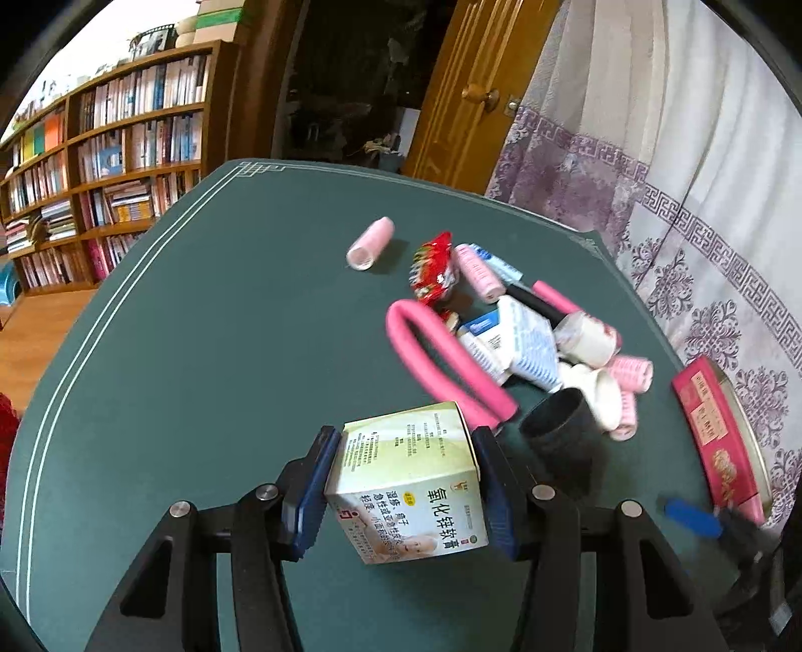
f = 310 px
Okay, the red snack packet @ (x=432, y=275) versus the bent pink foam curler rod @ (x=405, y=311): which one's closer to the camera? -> The bent pink foam curler rod is in front.
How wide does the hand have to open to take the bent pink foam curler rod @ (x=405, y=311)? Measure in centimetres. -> Best guess: 3.8 centimetres.
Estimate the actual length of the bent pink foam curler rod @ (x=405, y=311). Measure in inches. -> It comes to about 4.5 inches.
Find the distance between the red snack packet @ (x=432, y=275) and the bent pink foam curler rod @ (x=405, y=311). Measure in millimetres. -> They're about 56 millimetres apart.
